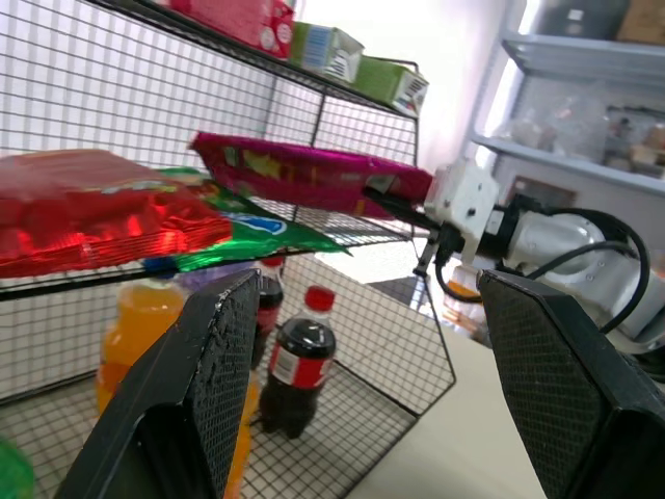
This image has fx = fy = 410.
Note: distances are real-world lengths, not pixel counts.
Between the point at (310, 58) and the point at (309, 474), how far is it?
37.0 cm
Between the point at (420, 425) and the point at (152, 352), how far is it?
46.9 cm
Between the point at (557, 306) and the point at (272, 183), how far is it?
30.7 cm
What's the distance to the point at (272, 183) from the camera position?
35.8 cm
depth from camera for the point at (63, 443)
32.6 cm
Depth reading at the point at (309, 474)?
36.9 cm
